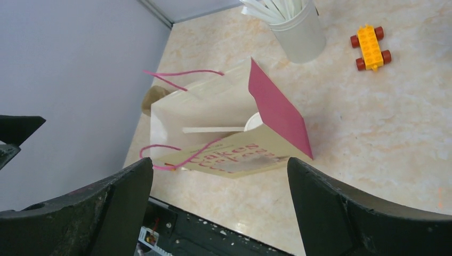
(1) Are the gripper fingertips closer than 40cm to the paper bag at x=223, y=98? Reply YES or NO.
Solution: YES
